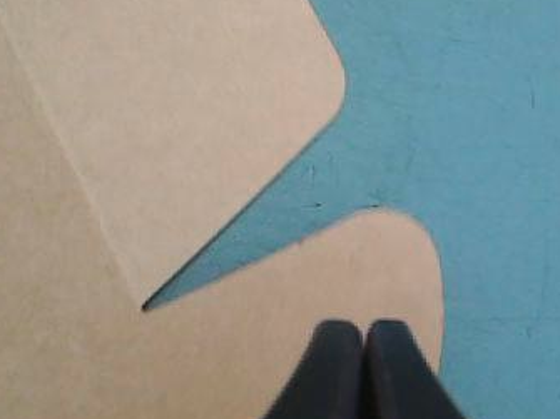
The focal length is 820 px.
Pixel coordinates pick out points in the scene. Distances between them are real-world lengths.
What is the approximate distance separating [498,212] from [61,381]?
15.2 centimetres

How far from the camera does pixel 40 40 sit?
28.5 centimetres

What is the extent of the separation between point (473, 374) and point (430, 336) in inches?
0.74

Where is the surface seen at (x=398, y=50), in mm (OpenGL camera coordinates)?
(42, 57, -291)

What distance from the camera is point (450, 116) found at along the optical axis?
11.31 inches

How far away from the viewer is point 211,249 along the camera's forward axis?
27.9cm

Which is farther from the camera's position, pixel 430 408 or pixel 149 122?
pixel 149 122

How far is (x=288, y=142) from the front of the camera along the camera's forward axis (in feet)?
0.93

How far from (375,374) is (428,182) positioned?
0.19 m

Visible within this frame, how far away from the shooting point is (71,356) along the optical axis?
0.27 meters

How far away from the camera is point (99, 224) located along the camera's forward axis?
276 mm

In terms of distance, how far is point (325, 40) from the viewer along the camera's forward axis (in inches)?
11.47

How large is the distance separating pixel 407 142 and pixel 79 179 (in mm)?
111

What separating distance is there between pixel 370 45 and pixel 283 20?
0.106ft

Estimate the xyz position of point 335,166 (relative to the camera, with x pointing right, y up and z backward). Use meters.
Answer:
(0.019, 0.015, -0.284)

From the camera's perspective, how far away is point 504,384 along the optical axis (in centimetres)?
27.3

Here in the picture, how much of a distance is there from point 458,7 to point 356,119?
57mm

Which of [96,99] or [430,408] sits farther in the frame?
[96,99]

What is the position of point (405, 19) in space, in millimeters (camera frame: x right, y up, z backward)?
(45, 69, -293)

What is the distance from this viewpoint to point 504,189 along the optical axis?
0.928ft

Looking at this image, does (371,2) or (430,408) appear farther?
(371,2)
